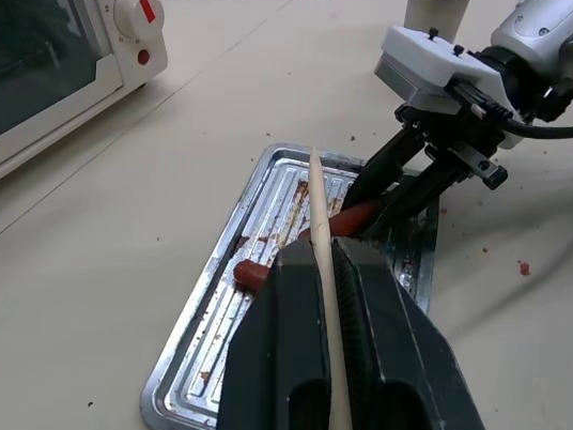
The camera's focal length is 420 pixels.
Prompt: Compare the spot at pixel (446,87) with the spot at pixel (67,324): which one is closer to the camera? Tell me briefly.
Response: Closer: the spot at pixel (446,87)

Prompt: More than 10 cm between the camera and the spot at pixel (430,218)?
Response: Yes.

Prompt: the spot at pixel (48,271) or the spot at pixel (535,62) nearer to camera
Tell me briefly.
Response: It looks like the spot at pixel (535,62) is nearer.

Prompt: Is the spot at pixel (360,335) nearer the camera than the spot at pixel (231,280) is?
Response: Yes.

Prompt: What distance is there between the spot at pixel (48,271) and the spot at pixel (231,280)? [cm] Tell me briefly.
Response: Around 12.7 cm.

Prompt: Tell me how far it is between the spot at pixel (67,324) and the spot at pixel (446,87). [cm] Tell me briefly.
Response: 25.9 cm or so.

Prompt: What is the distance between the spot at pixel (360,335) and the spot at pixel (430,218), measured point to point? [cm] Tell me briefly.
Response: Straight line: 25.4 cm.

